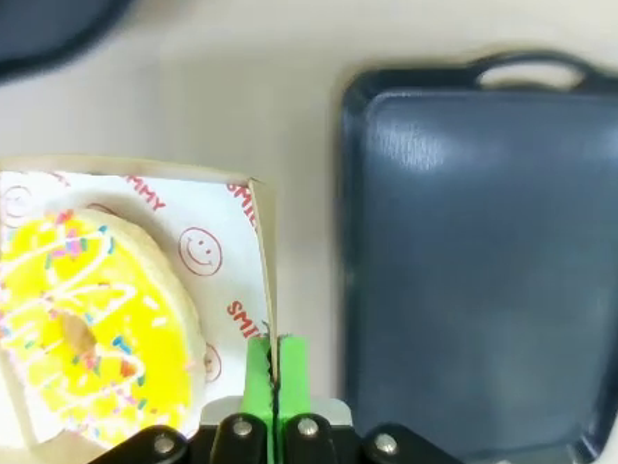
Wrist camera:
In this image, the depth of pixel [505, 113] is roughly 35.0 cm.
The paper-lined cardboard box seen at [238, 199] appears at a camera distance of 15.0 cm.
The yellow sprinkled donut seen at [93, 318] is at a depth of 15.8 cm.
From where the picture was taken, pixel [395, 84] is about 33.7 cm away.
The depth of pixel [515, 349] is 41.4 cm.
